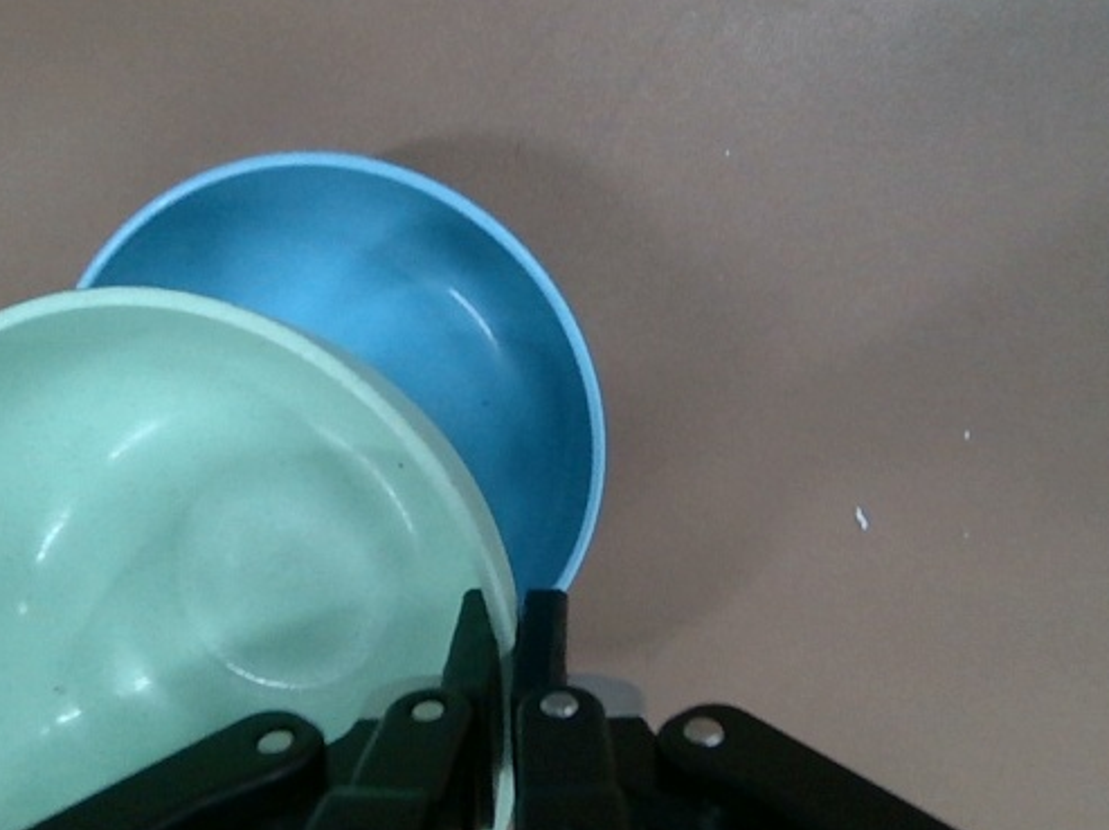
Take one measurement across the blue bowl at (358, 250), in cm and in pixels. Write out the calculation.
Real span ≈ 13.0 cm
Edge pixels: (184, 180), (604, 471)
Span in the image = √((604 - 184)² + (471 - 180)²) = 511 px
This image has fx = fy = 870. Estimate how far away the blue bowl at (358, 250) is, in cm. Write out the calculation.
Distance from the camera = focal length × real span / span in the image = 870 × 13.0 / 511 = 22.1 cm
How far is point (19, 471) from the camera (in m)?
0.168
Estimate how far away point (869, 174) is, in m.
0.237
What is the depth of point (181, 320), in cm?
15.2
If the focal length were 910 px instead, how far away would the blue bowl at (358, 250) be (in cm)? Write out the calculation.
Distance from the camera = focal length × real span / span in the image = 910 × 13.0 / 511 = 23.2 cm
